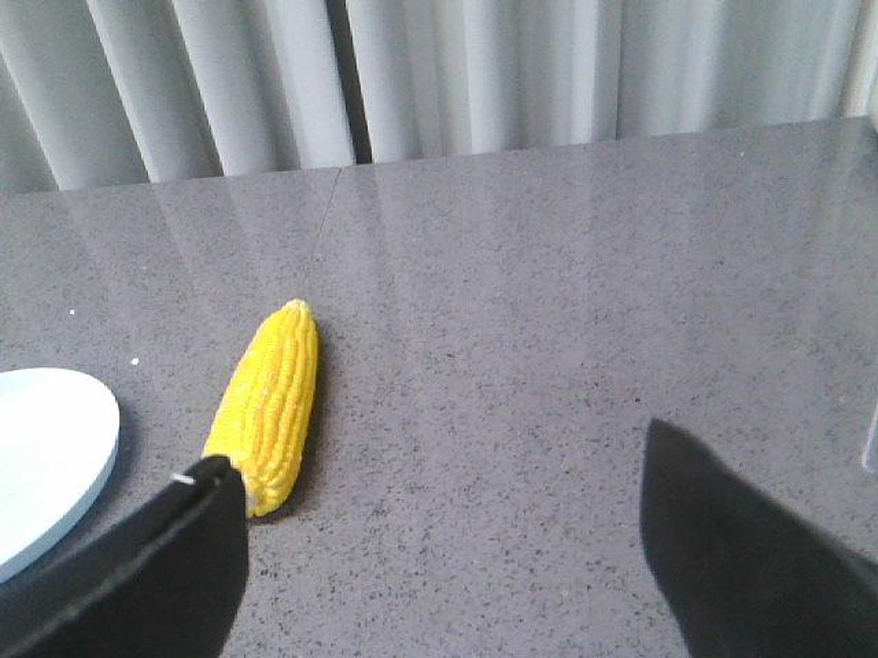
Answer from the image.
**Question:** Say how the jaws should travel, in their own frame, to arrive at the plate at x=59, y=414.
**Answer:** 9.8 in to the left, 5.8 in down, 11.5 in forward

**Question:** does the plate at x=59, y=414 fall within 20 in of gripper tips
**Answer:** Yes

